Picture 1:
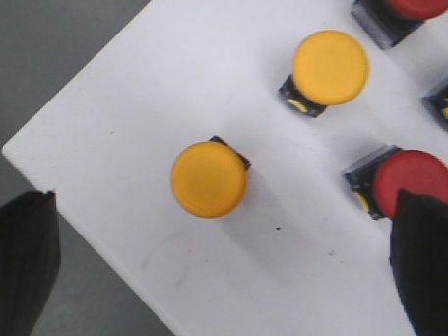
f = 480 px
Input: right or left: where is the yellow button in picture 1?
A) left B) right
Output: B
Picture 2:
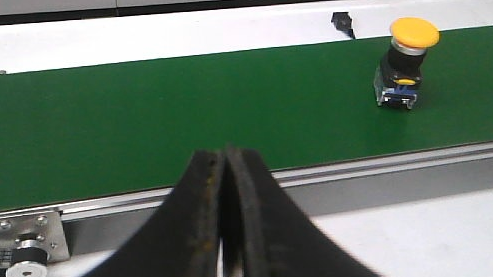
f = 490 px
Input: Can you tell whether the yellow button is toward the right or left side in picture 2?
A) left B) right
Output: B
